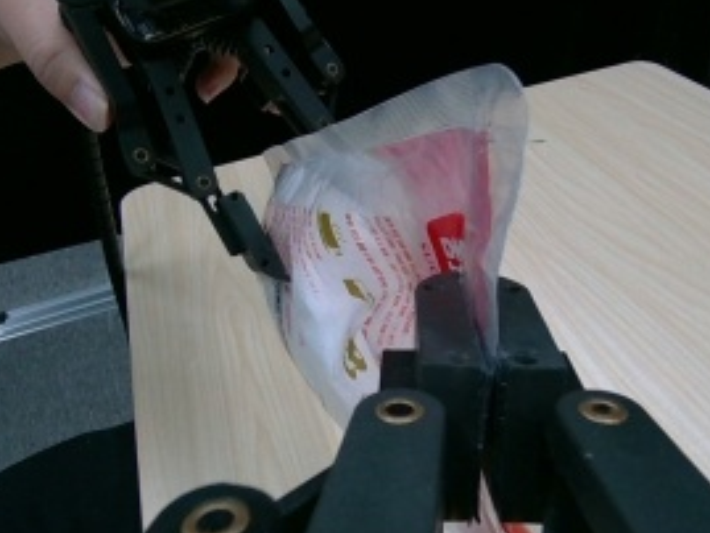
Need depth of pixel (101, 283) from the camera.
The depth is 1.387 metres.
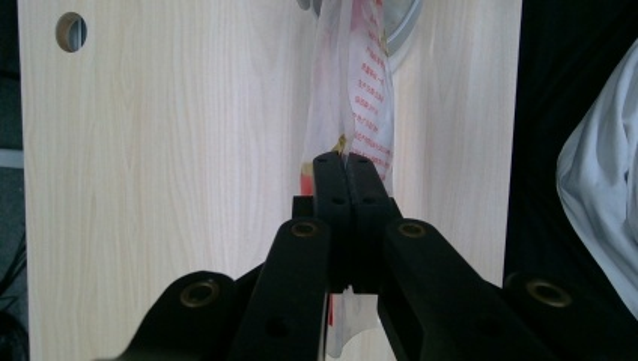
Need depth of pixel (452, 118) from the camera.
The depth is 0.319 metres.
